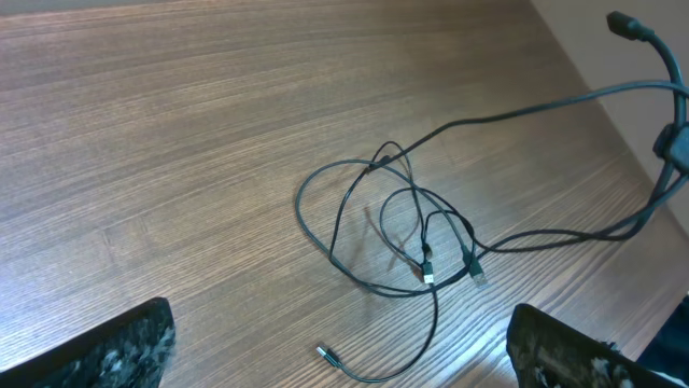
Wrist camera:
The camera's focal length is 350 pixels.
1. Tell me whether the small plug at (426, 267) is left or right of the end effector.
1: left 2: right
2
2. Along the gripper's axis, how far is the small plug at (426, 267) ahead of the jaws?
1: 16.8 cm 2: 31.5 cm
2
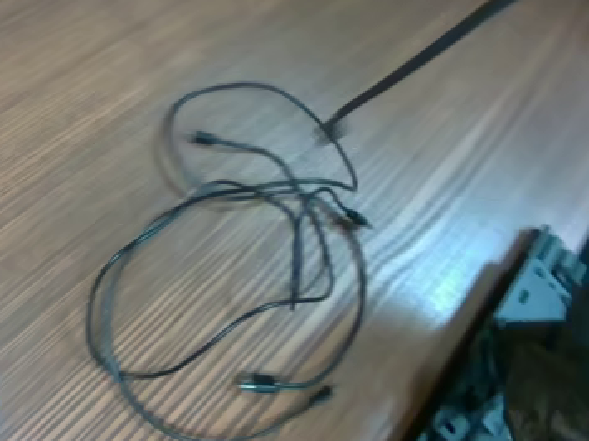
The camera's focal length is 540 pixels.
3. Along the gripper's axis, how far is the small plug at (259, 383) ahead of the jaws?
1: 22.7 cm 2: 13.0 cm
1
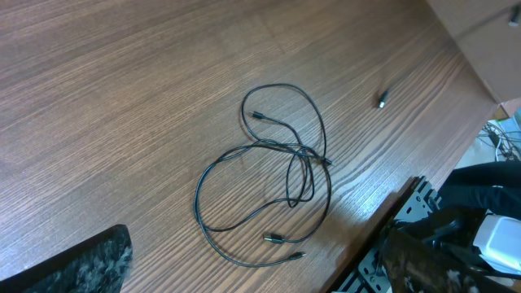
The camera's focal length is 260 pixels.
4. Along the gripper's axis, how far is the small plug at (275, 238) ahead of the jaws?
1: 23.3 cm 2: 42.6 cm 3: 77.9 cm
1
